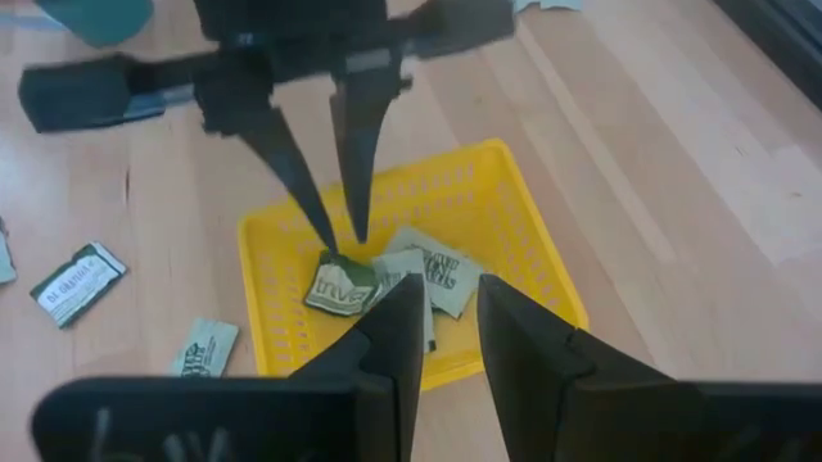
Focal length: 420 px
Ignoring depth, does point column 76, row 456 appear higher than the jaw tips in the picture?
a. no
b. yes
a. no

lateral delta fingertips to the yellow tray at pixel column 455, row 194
Right 1.7 cm.

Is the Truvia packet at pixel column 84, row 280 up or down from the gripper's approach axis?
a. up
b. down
b. down

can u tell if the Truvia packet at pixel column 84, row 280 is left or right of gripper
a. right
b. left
b. left

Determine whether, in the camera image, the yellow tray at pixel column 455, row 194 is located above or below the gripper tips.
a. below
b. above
b. above

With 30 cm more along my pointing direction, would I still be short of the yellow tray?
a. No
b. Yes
a. No

